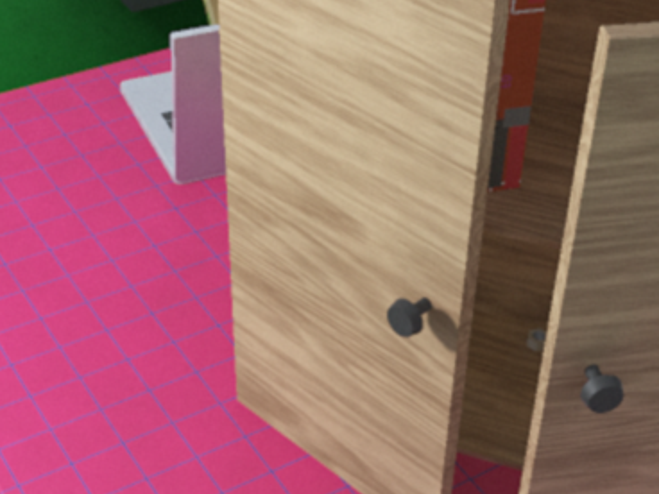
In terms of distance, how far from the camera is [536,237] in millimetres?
923

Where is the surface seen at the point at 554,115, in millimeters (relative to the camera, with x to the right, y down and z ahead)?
(186, -109, 1052)

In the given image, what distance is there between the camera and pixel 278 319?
1.018 meters

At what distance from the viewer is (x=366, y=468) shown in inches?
40.27

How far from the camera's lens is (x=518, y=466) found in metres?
1.070

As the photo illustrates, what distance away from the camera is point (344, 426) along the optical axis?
1018mm

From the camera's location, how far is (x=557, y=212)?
94.8cm

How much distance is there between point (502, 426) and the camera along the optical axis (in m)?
1.103

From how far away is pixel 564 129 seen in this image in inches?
40.77

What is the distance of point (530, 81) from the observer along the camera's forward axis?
0.911 meters

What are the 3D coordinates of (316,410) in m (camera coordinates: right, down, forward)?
(-0.011, 0.134, 1.039)
